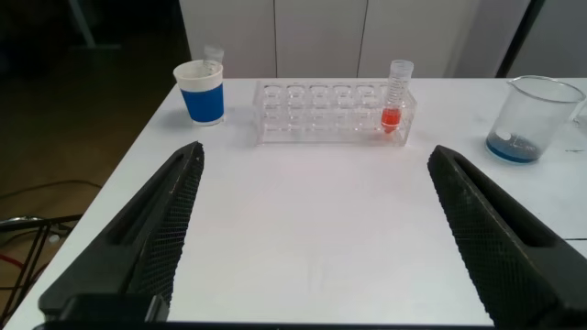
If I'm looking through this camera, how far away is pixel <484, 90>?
60.3 centimeters

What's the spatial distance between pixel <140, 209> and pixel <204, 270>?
24.7 centimeters

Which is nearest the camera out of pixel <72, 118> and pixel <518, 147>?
pixel <518, 147>

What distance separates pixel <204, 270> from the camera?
30.7 centimeters

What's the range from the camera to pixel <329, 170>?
42.4 centimeters

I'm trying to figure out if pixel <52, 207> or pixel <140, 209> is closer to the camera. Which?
pixel <140, 209>

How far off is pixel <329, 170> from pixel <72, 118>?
221.2 centimeters

